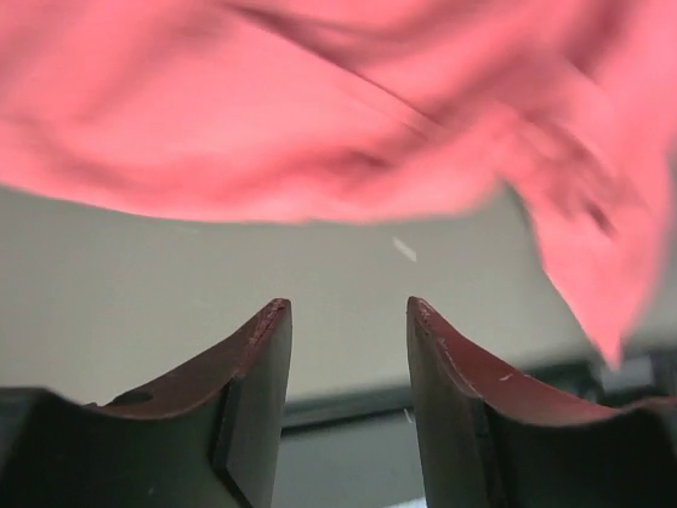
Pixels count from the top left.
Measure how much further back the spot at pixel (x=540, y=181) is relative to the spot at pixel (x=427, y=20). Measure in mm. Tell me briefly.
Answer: Close to 70 millimeters.
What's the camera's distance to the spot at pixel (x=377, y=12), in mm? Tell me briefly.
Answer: 230 millimeters.
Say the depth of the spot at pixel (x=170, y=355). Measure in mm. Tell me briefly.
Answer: I'd estimate 308 millimeters.
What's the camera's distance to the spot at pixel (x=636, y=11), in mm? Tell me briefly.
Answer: Estimated at 256 millimeters.
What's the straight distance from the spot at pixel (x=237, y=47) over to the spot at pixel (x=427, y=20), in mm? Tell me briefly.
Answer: Roughly 98 millimeters.
